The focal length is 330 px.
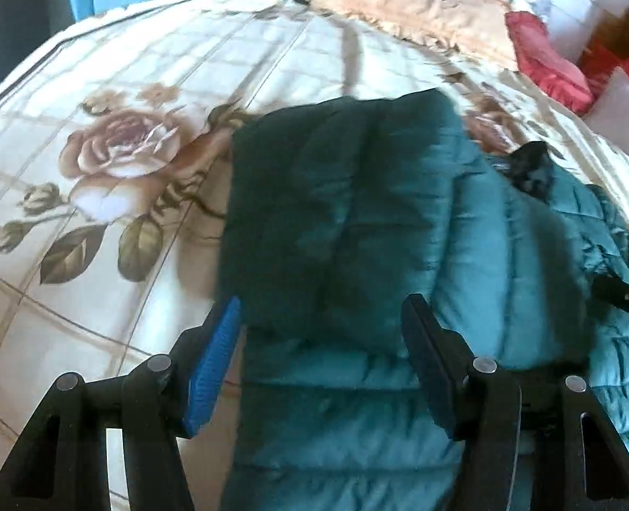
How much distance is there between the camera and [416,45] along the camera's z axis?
1.823 ft

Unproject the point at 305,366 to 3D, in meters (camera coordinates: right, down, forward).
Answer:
(-0.005, 0.058, 0.167)

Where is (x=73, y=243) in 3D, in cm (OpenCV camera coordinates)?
(-18.9, -0.4, 21.1)

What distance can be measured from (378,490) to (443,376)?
109 mm

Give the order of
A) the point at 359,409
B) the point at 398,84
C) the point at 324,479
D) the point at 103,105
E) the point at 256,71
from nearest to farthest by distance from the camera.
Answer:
the point at 324,479 → the point at 359,409 → the point at 103,105 → the point at 256,71 → the point at 398,84

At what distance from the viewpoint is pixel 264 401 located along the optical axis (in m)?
0.157

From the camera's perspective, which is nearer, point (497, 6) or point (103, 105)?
point (103, 105)

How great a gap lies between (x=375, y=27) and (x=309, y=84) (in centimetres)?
54.0

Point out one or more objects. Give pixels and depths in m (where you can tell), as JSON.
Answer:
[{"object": "cream floral quilt", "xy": [97, 149], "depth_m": 0.266}, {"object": "folded sleeve", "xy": [340, 214]}]

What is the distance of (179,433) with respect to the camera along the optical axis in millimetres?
65

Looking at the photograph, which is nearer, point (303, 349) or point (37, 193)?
point (303, 349)

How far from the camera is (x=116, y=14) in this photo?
40.2cm

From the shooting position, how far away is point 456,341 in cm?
8.6

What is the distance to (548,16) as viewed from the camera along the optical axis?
29.74 inches

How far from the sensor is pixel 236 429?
0.168m

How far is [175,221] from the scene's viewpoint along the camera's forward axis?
0.237m

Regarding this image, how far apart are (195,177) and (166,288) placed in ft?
0.348

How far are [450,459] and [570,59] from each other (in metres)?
1.475
